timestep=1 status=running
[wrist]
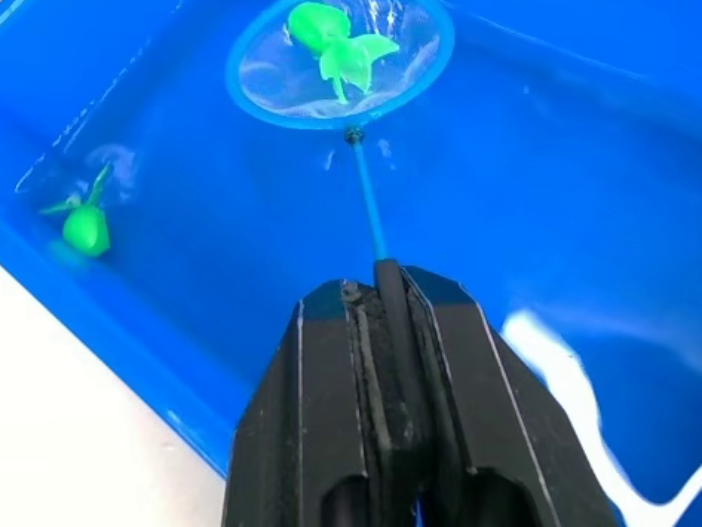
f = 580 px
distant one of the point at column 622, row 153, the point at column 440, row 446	The point at column 622, row 153
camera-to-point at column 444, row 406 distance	6.2 cm
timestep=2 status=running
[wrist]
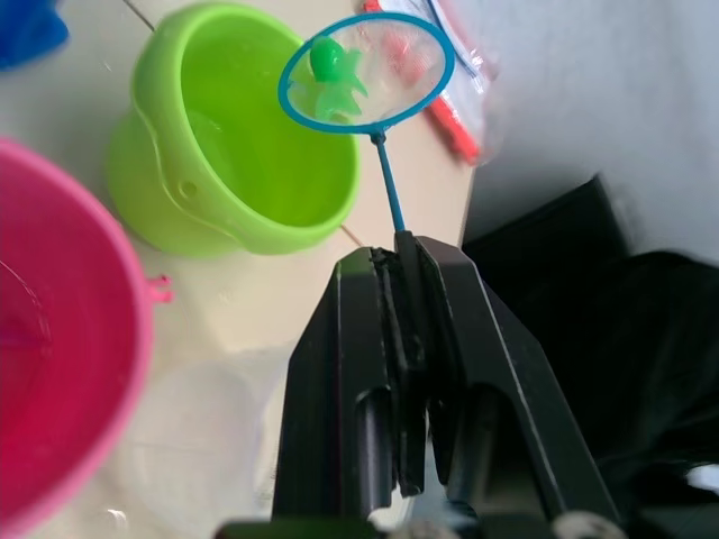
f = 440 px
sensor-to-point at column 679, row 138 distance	80.6 cm
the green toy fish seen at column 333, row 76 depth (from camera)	18.1 cm
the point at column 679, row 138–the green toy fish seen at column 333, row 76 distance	88.3 cm
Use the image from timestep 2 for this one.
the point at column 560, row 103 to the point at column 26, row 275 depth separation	63.4 cm
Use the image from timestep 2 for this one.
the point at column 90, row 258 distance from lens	15.9 cm
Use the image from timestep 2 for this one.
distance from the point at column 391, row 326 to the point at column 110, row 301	13.5 cm
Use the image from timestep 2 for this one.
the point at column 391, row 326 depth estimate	6.7 cm
